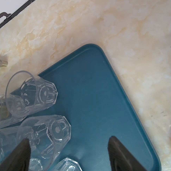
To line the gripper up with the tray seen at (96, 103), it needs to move 2.4 inches to the right.
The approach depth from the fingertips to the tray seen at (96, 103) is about 5.5 inches.
